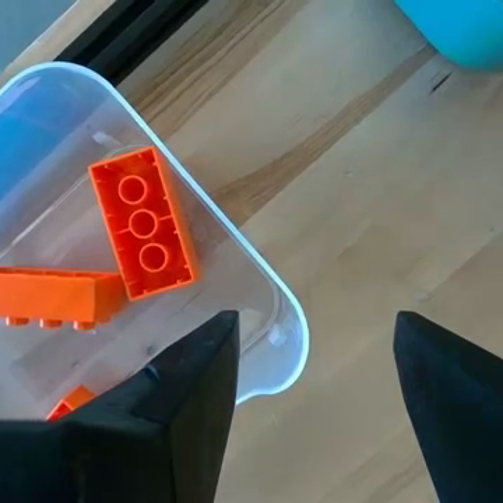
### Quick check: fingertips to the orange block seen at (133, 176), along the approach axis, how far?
10.8 cm

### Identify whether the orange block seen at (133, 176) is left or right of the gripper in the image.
Left

